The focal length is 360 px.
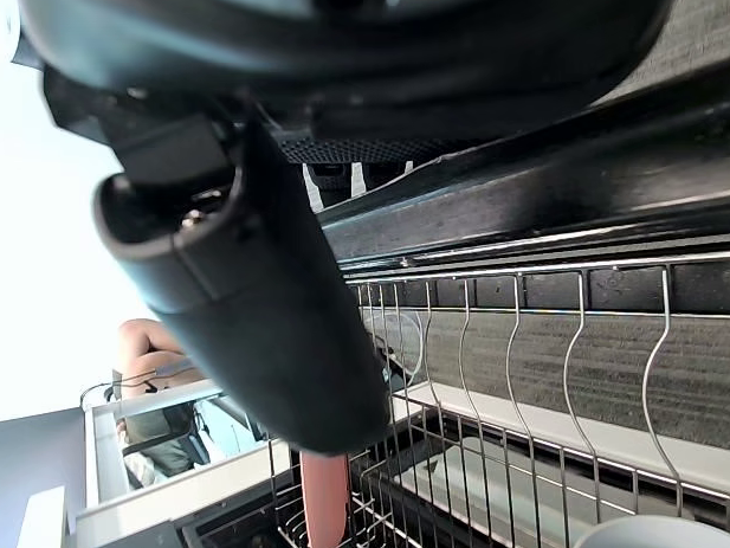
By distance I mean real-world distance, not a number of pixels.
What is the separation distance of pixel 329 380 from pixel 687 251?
0.309 feet

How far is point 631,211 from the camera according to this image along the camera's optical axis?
0.256ft

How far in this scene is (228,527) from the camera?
44.5 centimetres

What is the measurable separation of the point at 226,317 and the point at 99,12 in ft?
0.145

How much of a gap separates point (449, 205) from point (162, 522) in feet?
1.760

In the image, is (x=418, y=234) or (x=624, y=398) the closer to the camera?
(x=418, y=234)

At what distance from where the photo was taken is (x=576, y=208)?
8.5 cm

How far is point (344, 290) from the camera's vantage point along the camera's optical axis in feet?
0.240

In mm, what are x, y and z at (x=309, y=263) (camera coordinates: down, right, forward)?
(-2, -10, 64)

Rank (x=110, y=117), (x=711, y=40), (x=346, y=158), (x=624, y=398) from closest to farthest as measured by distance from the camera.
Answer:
(x=110, y=117) → (x=346, y=158) → (x=711, y=40) → (x=624, y=398)

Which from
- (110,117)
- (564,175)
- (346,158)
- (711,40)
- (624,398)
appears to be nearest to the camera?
(110,117)

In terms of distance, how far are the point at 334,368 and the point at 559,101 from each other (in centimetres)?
6.1

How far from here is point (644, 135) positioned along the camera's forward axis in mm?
71

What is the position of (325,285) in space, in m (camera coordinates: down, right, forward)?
(0.002, -0.007, 0.067)

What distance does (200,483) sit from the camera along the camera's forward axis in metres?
0.508

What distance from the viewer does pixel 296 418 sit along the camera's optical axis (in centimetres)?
7.4

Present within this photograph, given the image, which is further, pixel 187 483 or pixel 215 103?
pixel 187 483

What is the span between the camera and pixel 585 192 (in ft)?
0.271

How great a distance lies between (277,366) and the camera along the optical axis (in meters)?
0.067

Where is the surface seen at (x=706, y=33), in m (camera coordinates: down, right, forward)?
(-0.360, 0.511, 0.511)

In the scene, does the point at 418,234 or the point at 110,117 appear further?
the point at 418,234

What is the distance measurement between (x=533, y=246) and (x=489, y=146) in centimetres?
3.1

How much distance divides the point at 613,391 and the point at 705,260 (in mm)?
731
